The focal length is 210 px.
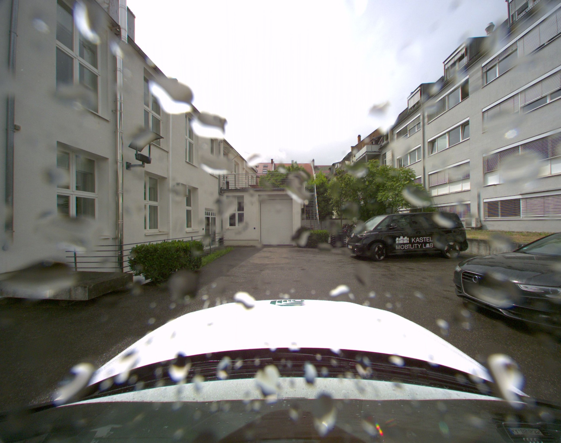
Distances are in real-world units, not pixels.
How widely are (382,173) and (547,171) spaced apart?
37.0ft

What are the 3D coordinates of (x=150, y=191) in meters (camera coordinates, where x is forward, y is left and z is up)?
(9.31, 5.92, 1.26)

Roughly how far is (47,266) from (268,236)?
38.1ft

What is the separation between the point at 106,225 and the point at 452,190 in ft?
73.1

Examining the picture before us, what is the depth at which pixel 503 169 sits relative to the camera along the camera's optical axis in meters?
14.5

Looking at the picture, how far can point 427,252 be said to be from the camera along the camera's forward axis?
8.41 metres

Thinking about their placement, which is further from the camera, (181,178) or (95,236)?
(181,178)

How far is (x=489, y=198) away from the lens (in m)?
14.0

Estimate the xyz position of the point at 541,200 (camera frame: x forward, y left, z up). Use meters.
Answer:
(11.35, -13.90, 1.03)

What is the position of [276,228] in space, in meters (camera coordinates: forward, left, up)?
(15.63, 0.57, -0.64)

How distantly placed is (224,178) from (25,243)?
1337 cm

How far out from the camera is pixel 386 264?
7.55m

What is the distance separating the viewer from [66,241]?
5.27 metres

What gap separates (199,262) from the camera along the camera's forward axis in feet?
20.9

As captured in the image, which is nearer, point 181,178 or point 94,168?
point 94,168

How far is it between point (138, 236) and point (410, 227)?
34.1ft

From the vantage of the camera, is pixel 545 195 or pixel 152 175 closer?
pixel 152 175

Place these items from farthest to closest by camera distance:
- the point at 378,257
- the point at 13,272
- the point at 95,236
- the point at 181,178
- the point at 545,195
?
the point at 545,195 → the point at 181,178 → the point at 378,257 → the point at 95,236 → the point at 13,272

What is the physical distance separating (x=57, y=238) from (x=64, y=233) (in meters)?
0.59

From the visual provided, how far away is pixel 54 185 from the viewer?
5.09m

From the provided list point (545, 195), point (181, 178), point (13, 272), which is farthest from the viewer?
point (545, 195)

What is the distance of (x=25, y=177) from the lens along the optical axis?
179 inches

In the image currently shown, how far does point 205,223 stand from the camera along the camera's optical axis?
507 inches
